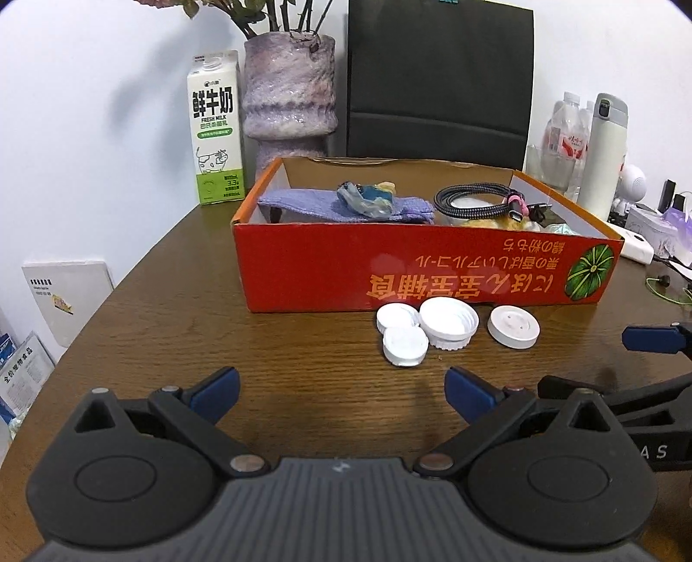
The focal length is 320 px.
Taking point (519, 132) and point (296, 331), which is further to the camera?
point (519, 132)

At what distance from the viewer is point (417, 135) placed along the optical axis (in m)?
0.386

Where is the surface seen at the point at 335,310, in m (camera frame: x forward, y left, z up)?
(0.232, 0.005, -0.015)

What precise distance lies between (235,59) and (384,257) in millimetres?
388

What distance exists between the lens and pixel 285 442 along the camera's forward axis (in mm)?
148

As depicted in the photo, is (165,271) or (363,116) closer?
(165,271)

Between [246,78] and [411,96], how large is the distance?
0.220 metres

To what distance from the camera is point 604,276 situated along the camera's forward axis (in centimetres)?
22.6

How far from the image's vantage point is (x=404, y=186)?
15.99 inches

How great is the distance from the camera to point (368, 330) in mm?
221

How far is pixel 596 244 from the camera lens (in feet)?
0.670

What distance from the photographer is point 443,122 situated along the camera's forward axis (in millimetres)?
375

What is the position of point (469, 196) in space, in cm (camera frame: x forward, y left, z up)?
(32.5, -13.9, 10.2)

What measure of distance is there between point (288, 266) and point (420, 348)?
0.322 feet

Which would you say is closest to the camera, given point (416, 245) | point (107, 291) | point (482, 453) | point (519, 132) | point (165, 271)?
point (482, 453)

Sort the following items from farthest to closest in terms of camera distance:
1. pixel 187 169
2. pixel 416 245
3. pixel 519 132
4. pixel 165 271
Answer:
1. pixel 187 169
2. pixel 519 132
3. pixel 165 271
4. pixel 416 245

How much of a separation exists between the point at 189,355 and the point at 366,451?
0.427ft

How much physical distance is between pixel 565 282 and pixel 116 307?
390 millimetres

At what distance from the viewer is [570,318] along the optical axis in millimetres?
229

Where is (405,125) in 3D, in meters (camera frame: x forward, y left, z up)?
(0.379, -0.082, 0.214)

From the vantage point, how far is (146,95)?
433 millimetres

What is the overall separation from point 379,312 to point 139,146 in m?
0.571

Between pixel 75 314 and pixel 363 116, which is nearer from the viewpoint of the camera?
pixel 363 116
